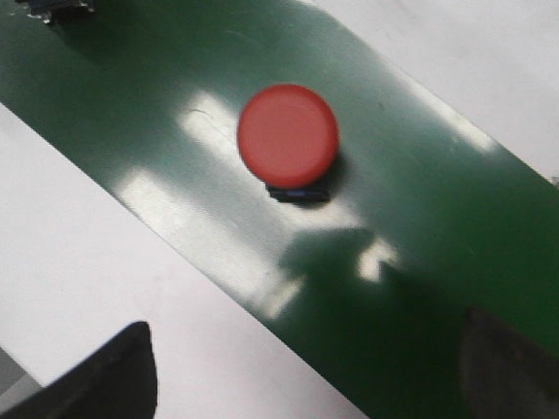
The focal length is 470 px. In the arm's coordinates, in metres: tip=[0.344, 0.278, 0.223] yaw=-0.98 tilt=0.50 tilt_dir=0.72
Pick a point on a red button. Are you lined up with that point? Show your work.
Red button: pixel (289, 138)
Where the gripper would land: (327, 319)
Gap right in the picture ≈ -0.009 m
Gap up in the picture ≈ 0.070 m
Picture right, in the arm's axes = (cos(yaw), sin(yaw)) = (cos(-0.98), sin(-0.98)) = (0.557, -0.830)
Picture up, in the arm's axes = (-sin(yaw), cos(yaw)) = (0.830, 0.557)
Move = gap right · picture right + gap up · picture up = -0.009 · (0.557, -0.830) + 0.070 · (0.830, 0.557) = (0.053, 0.046) m
Target = tip + move = (0.344, 0.278) + (0.053, 0.046) = (0.397, 0.324) m
Length of the move = √(0.053² + 0.046²) = 0.070 m
Lined up (within 0.02 m)? 0.070 ≥ 0.02, so no
